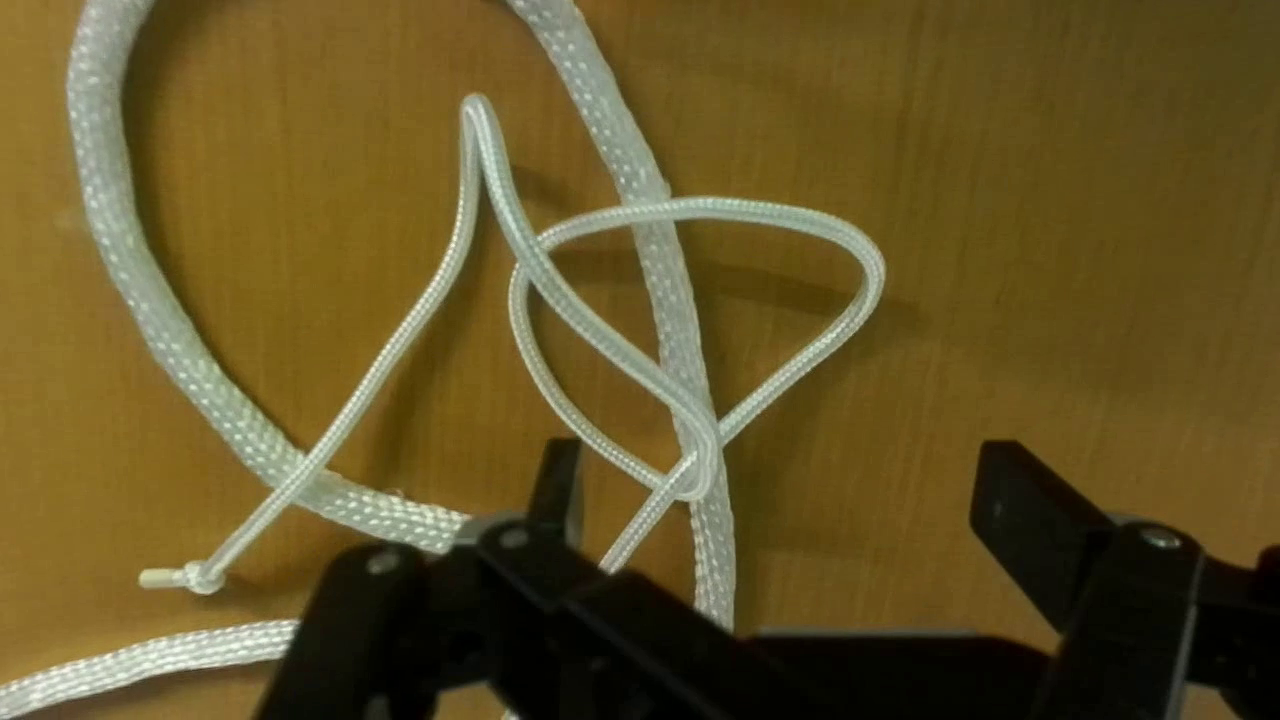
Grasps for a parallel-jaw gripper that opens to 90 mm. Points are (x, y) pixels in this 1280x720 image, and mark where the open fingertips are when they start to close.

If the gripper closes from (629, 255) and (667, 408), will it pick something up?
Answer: No

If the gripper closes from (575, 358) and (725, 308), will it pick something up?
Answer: Yes

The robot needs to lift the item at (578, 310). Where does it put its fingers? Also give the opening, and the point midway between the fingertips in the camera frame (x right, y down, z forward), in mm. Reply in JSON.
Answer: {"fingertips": [[545, 359], [752, 267]], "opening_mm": 70, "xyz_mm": [1, -15, 224]}

